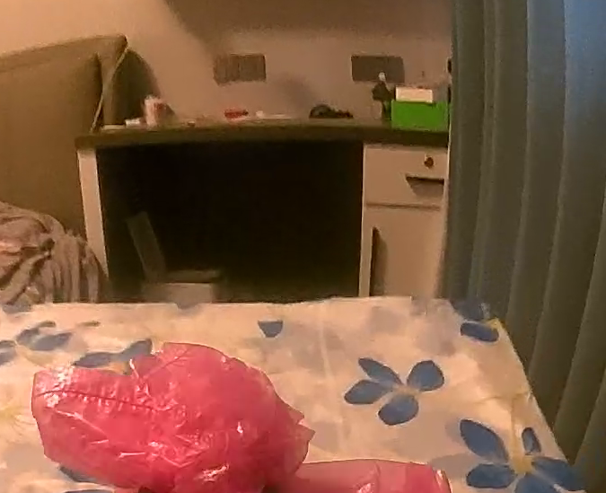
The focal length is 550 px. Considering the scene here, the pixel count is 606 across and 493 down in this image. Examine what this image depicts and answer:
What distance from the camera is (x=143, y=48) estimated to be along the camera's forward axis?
183.3 cm

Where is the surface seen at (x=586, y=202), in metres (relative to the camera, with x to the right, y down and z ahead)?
(0.351, -0.071, 0.626)

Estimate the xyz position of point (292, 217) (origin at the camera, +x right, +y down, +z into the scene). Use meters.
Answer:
(-0.029, -0.082, 1.587)

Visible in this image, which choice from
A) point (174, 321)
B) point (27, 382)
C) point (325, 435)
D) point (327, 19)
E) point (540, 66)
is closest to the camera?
point (325, 435)

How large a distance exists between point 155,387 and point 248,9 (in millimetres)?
1899

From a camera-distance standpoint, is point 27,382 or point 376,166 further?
point 376,166

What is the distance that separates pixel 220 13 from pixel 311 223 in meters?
0.847

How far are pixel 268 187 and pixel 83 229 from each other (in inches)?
22.51

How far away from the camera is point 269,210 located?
63.79 inches

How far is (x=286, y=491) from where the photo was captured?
12.1 cm

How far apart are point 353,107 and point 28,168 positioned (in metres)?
1.095

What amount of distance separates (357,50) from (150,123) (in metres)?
0.780

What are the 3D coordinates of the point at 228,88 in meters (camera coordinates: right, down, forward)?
(-0.239, -0.558, 1.883)

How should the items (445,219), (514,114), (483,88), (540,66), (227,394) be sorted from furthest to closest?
(445,219)
(483,88)
(514,114)
(540,66)
(227,394)

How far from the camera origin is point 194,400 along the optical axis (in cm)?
12.1

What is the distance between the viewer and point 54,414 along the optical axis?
0.400 feet

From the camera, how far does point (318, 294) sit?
1584mm

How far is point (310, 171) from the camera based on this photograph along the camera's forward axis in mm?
1513

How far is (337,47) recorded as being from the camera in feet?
6.057

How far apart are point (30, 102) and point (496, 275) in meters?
1.484

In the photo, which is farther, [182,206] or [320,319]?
[182,206]

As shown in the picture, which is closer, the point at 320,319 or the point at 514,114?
the point at 320,319

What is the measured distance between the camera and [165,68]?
1.858 metres
